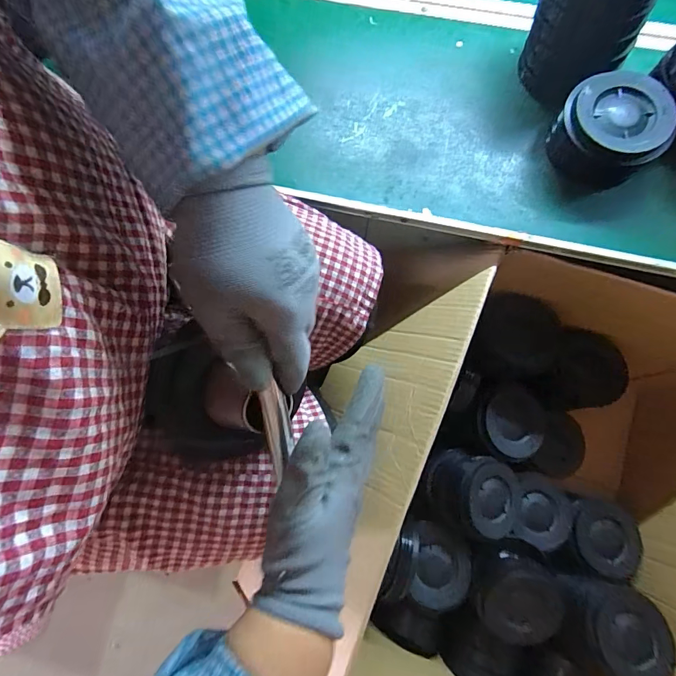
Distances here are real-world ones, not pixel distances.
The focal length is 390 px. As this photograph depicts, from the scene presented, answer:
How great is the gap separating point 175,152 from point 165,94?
0.075 ft

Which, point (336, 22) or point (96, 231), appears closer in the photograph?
point (96, 231)

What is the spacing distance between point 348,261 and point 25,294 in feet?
0.90

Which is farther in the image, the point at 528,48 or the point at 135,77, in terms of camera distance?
the point at 528,48

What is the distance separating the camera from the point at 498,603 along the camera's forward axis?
0.59 metres

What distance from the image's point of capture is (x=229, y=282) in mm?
192

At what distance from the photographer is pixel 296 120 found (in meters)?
0.21

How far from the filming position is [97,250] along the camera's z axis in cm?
21.0

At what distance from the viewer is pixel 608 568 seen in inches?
26.17

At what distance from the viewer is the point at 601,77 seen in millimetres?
465

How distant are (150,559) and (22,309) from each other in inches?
10.99

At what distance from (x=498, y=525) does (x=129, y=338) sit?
610mm

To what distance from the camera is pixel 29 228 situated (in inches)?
6.82

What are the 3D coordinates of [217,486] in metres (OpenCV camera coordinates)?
(-0.102, 0.125, 0.330)

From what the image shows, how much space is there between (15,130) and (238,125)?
0.336 ft

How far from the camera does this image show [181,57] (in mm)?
155

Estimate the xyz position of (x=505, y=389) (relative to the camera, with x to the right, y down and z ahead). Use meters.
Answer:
(0.268, 0.081, 0.637)

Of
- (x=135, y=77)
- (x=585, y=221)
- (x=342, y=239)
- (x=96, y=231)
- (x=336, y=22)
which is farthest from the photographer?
(x=336, y=22)

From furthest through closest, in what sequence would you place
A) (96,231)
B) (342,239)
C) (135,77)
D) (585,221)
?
(585,221) → (342,239) → (96,231) → (135,77)

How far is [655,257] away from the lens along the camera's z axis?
0.49 m

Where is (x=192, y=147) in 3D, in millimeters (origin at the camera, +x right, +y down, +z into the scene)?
(-65, -85, 166)

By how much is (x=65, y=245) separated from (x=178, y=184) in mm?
71

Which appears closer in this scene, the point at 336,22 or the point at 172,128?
the point at 172,128
